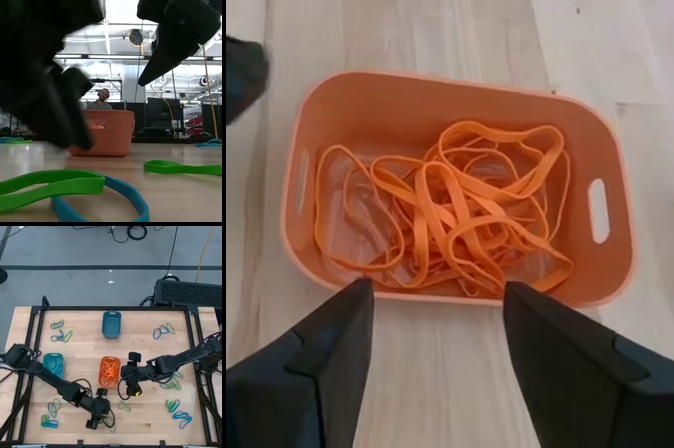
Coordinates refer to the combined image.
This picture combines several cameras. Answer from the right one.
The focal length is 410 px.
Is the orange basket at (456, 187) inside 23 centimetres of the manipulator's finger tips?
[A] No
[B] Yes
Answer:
[B] Yes
